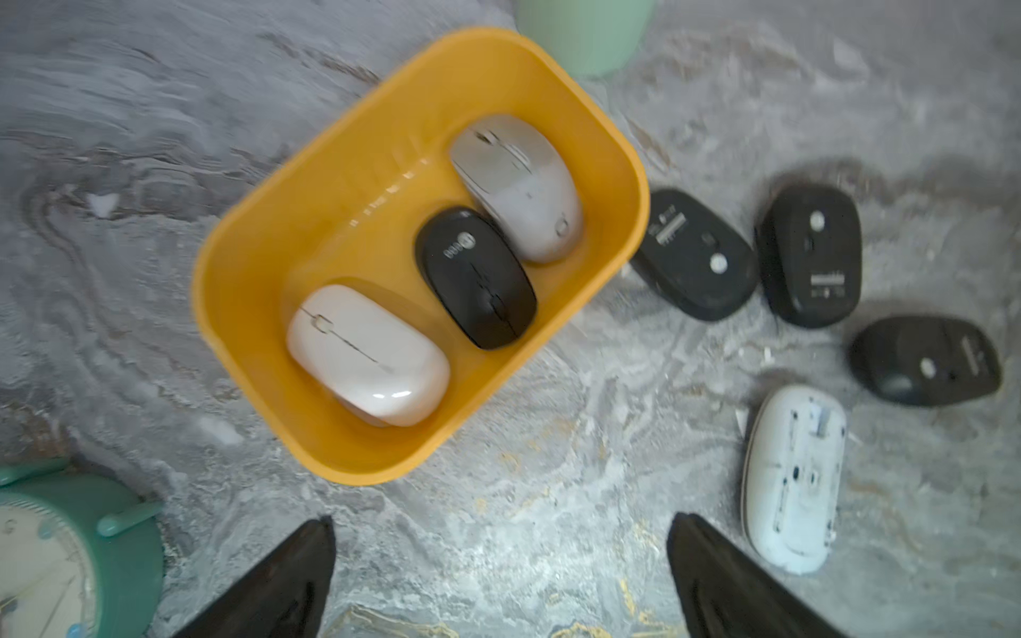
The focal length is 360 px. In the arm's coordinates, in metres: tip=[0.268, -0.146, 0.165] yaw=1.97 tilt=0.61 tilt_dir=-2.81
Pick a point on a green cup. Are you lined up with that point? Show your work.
Green cup: at (590, 34)
Where the gripper would land if lowered straight down: (492, 435)
Error right in the picture ~ 0.066 m
Error up in the picture ~ 0.251 m
Picture right, in the arm's axes = (cos(yaw), sin(yaw)) = (cos(1.97), sin(1.97)) = (-0.389, 0.921)
Picture up, in the arm's axes = (-sin(yaw), cos(yaw)) = (-0.921, -0.389)
Move = error right * picture right + error up * picture up = 0.066 * (-0.389, 0.921) + 0.251 * (-0.921, -0.389) = (-0.257, -0.037) m
Goal = tip + move = (0.268, -0.146) + (-0.257, -0.037) = (0.011, -0.183) m
Distance to move = sqrt((-0.257)**2 + (-0.037)**2) = 0.260 m
Lined up (within 0.02 m)? 0.260 >= 0.02, so no
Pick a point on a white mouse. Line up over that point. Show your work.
White mouse: at (367, 355)
Where the gripper would land if lowered straight down: (492, 435)
Error right in the picture ~ -0.078 m
Error up in the picture ~ 0.051 m
Picture right, in the arm's axes = (cos(yaw), sin(yaw)) = (cos(1.97), sin(1.97)) = (-0.389, 0.921)
Picture up, in the arm's axes = (-sin(yaw), cos(yaw)) = (-0.921, -0.389)
Move = error right * picture right + error up * picture up = -0.078 * (-0.389, 0.921) + 0.051 * (-0.921, -0.389) = (-0.017, -0.092) m
Goal = tip + move = (0.268, -0.146) + (-0.017, -0.092) = (0.251, -0.238) m
Distance to move = sqrt((-0.017)**2 + (-0.092)**2) = 0.094 m
Lined up before moving (within 0.02 m)? 0.094 >= 0.02, so no
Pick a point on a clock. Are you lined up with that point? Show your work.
Clock: at (80, 535)
Where the gripper would land if lowered straight down: (492, 435)
Error right in the picture ~ -0.232 m
Error up in the picture ~ -0.042 m
Picture right, in the arm's axes = (cos(yaw), sin(yaw)) = (cos(1.97), sin(1.97)) = (-0.389, 0.921)
Picture up, in the arm's axes = (-sin(yaw), cos(yaw)) = (-0.921, -0.389)
Move = error right * picture right + error up * picture up = -0.232 * (-0.389, 0.921) + (-0.042) * (-0.921, -0.389) = (0.129, -0.197) m
Goal = tip + move = (0.268, -0.146) + (0.129, -0.197) = (0.397, -0.343) m
Distance to move = sqrt(0.129**2 + (-0.197)**2) = 0.235 m
Lined up (within 0.02 m)? 0.235 >= 0.02, so no
